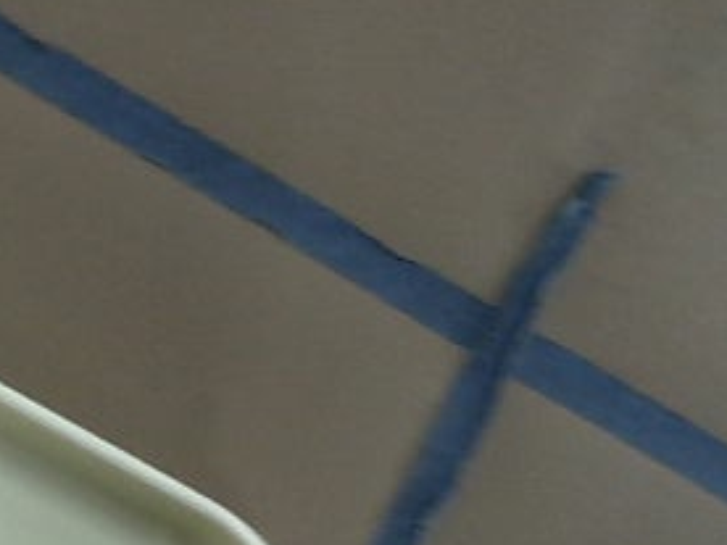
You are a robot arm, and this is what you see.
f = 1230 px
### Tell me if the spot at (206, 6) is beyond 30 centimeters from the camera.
Nope.

